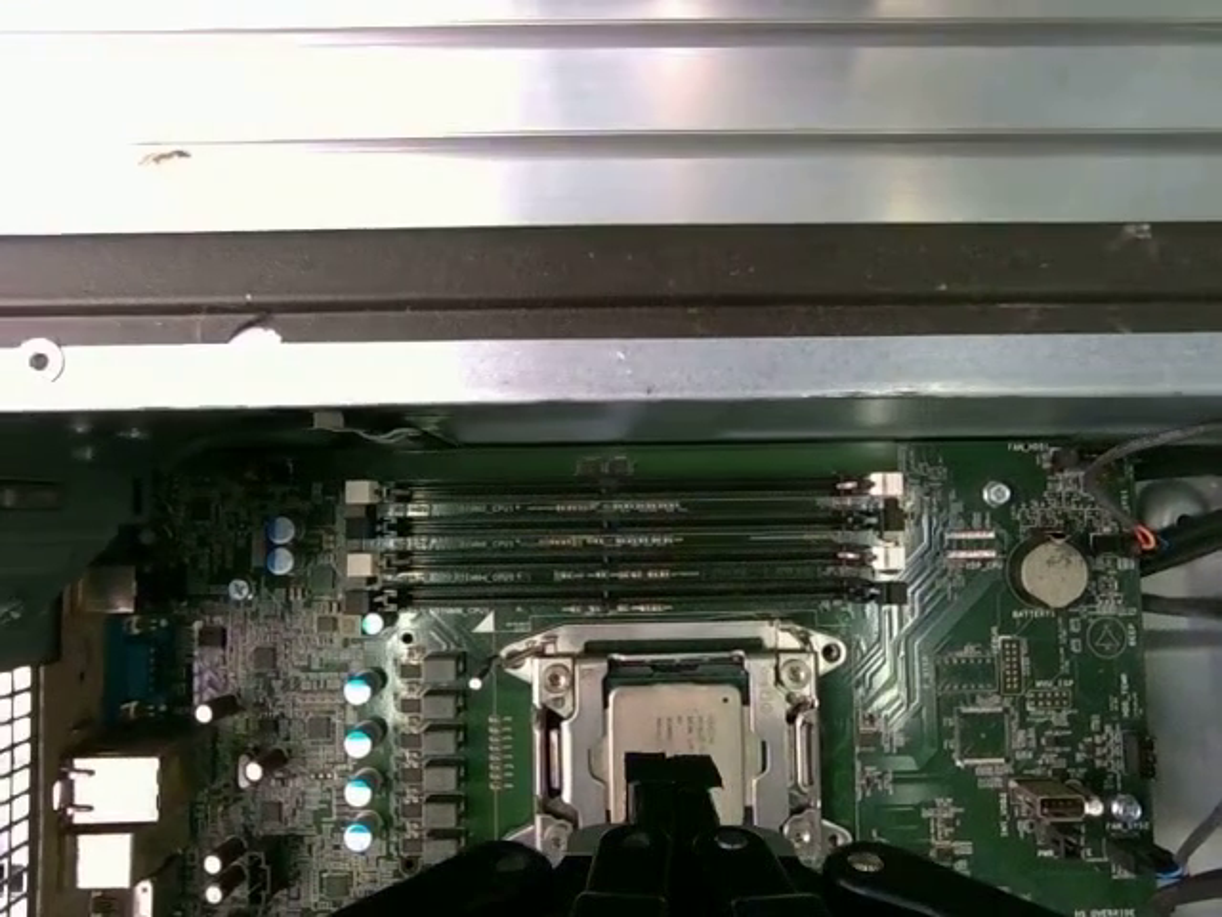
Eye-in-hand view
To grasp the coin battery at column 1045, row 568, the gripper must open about 0.023 meters.
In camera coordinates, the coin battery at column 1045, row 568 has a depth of 0.222 meters.
